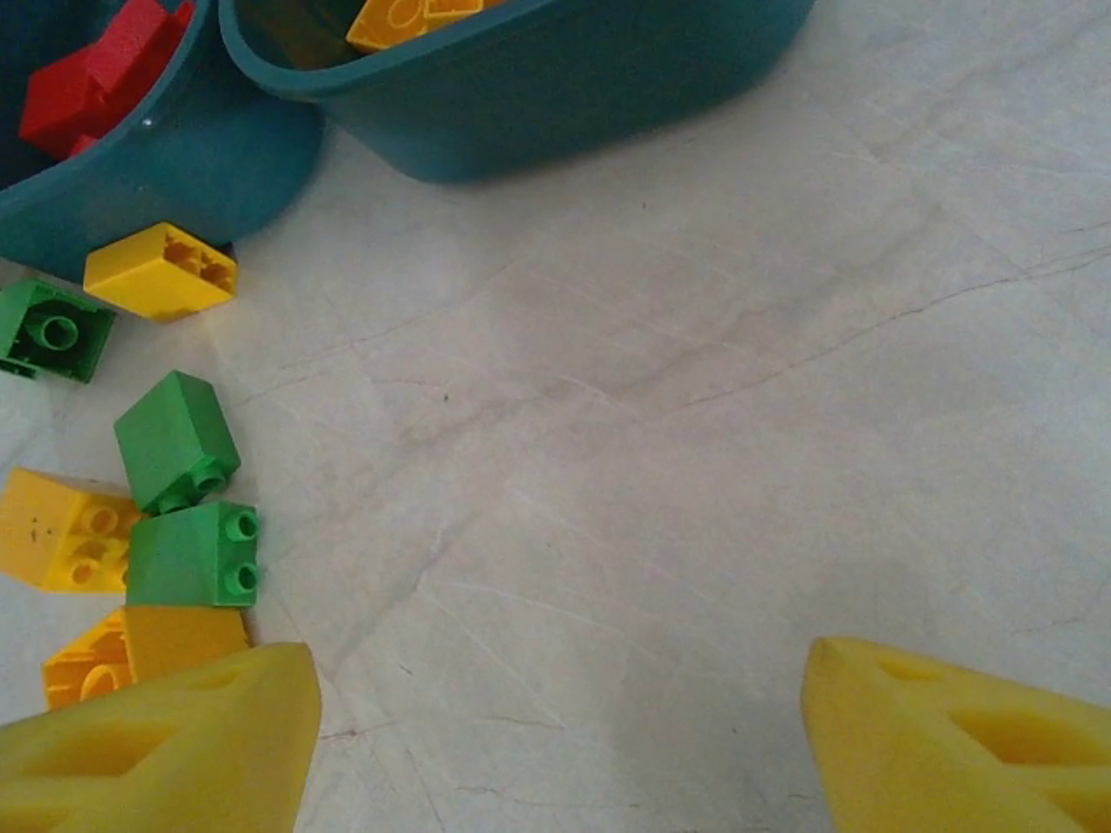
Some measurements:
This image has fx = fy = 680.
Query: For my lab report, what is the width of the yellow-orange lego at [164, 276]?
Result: roughly 4.5cm
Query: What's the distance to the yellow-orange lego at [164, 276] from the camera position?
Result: It's 23.1cm away.
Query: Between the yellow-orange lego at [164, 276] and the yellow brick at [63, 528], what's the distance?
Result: Straight line: 8.7cm.
